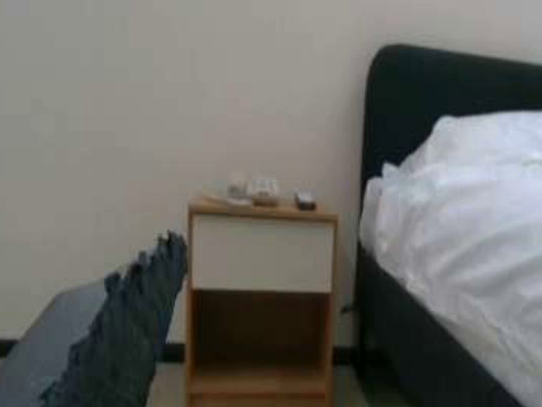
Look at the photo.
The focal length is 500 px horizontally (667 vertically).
Q: Point (224, 171) vs point (516, 188): is the first one nearer the camera?
Options: No | Yes
A: No
Q: Distance from camera: which is greater, point (459, 272) or point (214, 47)?
Options: point (459, 272) | point (214, 47)
A: point (214, 47)
Q: What's the 3D distance point (516, 188) to point (258, 152)?
Options: 3 ft | 2 ft
A: 3 ft
Q: What's the z-distance of point (353, 302) from the camera?
Options: 6 ft | 11 ft
A: 6 ft
Q: what is distance between point (353, 302) and point (459, 272)
Options: 2 ft | 3 ft
A: 3 ft
Q: What's the depth of point (258, 152) in this frame?
Options: 5 ft | 2 ft | 3 ft
A: 5 ft
Q: Distance of point (540, 59) from the lens?
Options: 5 ft | 9 ft
A: 5 ft
